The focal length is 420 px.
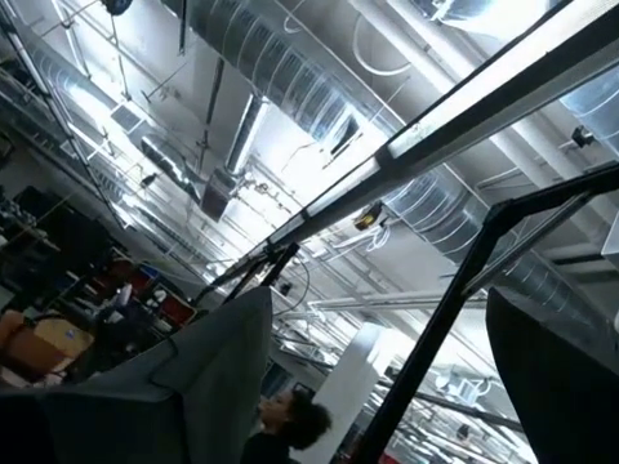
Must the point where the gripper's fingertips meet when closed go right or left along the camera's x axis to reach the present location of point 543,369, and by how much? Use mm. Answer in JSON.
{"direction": "right", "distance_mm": 26}

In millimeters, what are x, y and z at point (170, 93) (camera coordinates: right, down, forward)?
(-1432, -1447, 4494)

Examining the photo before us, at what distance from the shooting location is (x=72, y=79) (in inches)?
186.46

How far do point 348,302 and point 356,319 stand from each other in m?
0.615

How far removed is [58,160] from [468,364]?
551.3 cm

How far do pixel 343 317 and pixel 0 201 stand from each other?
14.043 feet

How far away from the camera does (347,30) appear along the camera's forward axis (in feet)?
7.902

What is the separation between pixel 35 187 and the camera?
5.197 metres

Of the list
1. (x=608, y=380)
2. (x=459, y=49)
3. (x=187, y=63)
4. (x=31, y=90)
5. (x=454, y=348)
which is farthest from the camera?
(x=31, y=90)

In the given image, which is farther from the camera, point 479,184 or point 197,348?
point 479,184

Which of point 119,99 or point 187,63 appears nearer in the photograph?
point 187,63

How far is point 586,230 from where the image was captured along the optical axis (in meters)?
2.295

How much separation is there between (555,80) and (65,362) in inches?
78.88

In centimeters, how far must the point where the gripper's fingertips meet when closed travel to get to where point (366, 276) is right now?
479.2

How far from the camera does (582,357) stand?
0.066 m

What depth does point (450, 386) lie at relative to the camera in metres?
4.866

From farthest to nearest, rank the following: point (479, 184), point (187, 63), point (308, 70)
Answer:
point (187, 63)
point (479, 184)
point (308, 70)

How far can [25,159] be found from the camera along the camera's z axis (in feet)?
17.149

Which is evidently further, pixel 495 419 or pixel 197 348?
pixel 495 419

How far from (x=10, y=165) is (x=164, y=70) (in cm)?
241.9

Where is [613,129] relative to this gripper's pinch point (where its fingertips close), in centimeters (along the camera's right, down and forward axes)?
(106.5, -38.7, 128.5)

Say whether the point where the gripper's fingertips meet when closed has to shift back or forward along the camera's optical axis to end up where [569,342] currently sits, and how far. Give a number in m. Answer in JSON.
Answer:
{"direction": "back", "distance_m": 0.038}

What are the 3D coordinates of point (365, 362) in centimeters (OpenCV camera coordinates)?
(63.7, 146.6, 462.9)

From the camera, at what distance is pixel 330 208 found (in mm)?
2504

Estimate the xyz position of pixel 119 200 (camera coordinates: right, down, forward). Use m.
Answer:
(-2.422, -0.405, 5.573)

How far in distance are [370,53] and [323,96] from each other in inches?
15.04

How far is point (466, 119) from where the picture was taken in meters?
1.286
